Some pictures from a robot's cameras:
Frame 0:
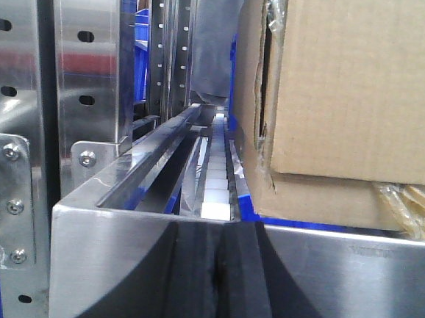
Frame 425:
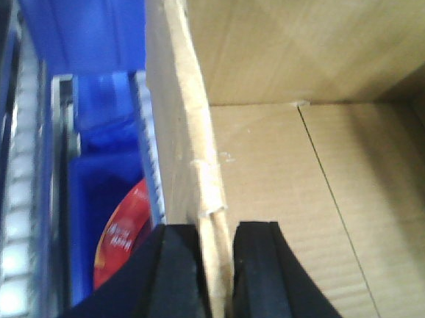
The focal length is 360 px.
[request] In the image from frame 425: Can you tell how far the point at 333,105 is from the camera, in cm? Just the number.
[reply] 40
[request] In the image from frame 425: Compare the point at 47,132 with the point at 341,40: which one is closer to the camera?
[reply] point at 341,40
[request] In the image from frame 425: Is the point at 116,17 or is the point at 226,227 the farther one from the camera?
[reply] point at 116,17
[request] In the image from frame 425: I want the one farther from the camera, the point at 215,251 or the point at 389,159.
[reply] point at 389,159
